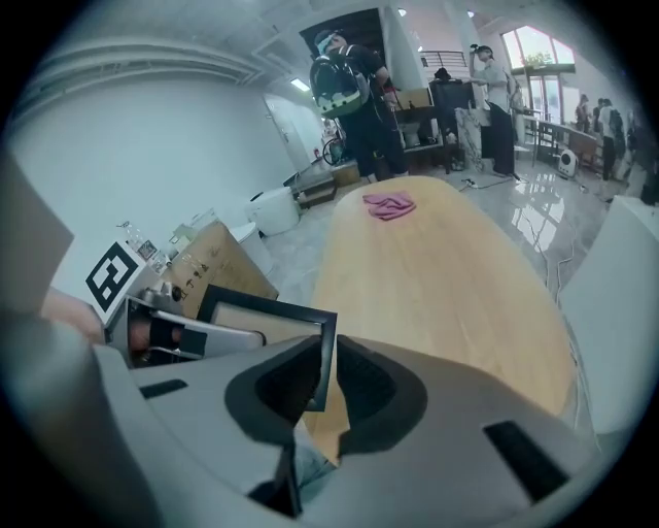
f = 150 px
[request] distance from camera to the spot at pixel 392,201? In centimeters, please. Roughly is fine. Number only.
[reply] 49
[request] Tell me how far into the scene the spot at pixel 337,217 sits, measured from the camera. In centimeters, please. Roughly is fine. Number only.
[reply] 60
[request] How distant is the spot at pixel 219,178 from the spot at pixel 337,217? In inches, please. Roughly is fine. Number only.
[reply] 69
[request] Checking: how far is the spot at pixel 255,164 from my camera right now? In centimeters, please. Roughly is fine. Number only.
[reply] 205
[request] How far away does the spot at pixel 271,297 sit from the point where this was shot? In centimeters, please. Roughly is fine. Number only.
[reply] 101
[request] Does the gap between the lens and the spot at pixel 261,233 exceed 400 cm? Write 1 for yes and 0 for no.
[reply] 0
